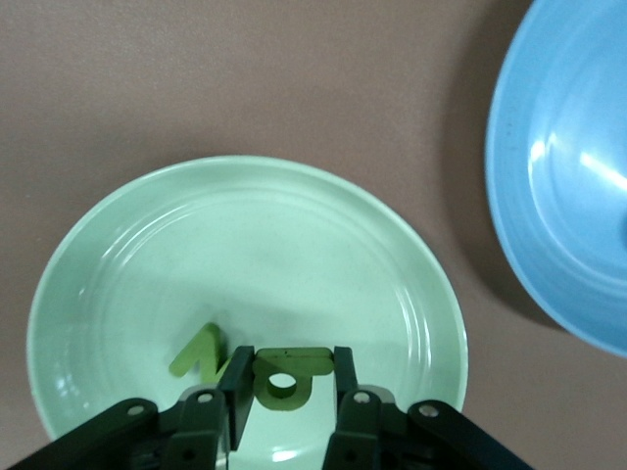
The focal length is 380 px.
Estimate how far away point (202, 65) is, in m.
0.167
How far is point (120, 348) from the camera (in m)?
0.189
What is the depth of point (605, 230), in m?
0.175
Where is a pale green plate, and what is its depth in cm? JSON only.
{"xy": [268, 249], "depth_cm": 17.9}
